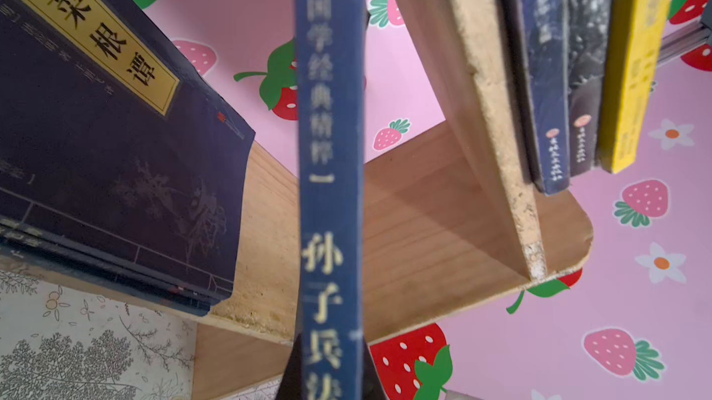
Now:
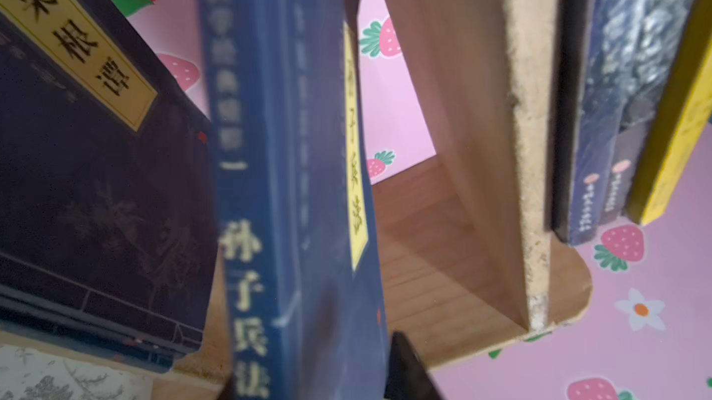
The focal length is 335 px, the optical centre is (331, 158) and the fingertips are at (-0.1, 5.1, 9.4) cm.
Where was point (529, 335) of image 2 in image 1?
[532, 284]
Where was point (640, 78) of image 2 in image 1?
[578, 44]
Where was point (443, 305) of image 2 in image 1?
[451, 260]
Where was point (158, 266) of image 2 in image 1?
[192, 229]
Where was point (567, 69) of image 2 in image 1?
[512, 41]
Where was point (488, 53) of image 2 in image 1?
[449, 31]
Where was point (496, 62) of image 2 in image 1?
[454, 38]
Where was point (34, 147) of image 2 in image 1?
[86, 134]
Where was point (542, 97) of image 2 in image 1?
[497, 65]
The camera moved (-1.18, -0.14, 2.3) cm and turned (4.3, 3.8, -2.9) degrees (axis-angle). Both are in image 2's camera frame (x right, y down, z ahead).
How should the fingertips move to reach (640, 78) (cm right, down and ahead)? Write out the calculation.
In image 1: (578, 44)
Lens distortion: small
Corrected for the turn = (578, 44) rotated by (-4.3, -3.8, 2.9) degrees = (545, 87)
Shift in x = 545 - 640 = -95 px
Pixels from centre = 545 - 331 = 214 px
Depth = (focal length * move right - pixels from centre * move ahead) / shift = (335 * (-1.18) - 214 * 2.3) / (-95) = (-395.3 - 492.2) / (-95) = -887.5 / (-95) = 9.3 cm
Right of the camera = (x - centre x) * depth / focal length = (640 - 331) * 9.3 / 335 = 8.6 cm
Down from the camera = (y - centre y) * depth / focal length = (78 - 158) * 9.3 / 335 = -2.2 cm
From the fingertips = (right, down, depth) - fingertips = (8.6, -2.2, 9.3) - (-0.1, 5.1, 9.4) = (8.7, -7.3, -0.1) cm
Between the fingers? no
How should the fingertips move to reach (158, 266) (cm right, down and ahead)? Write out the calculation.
In image 1: (192, 229)
Lens distortion: small, but non-square pixels can throw off triangulation
Estimated depth: about 17.7 cm
Right of the camera: about -9.1 cm
Down from the camera: about 5.3 cm
From the fingertips = (right, down, depth) - fingertips = (-9.1, 5.3, 17.7) - (-0.1, 5.1, 9.4) = (-9.0, 0.2, 8.3) cm
Between the fingers? no
